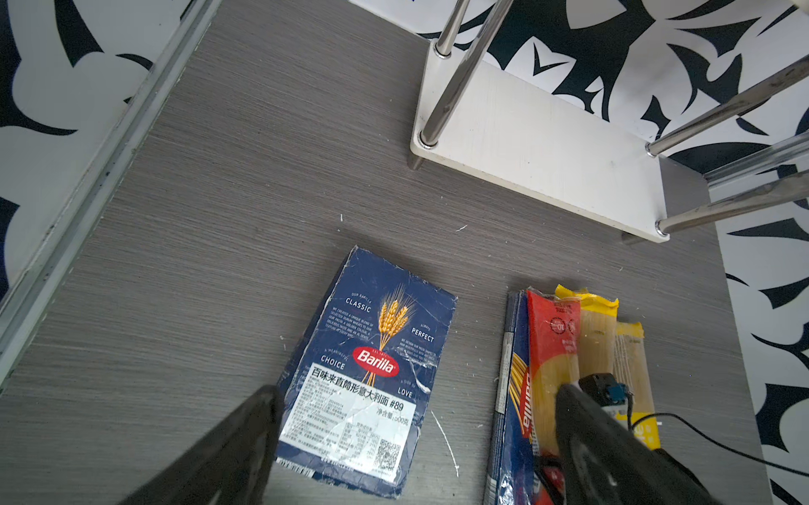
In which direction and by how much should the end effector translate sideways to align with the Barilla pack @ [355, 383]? left 5.5cm
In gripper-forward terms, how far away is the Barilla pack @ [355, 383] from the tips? ~12.2cm
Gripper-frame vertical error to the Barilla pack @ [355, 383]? down 14.6cm
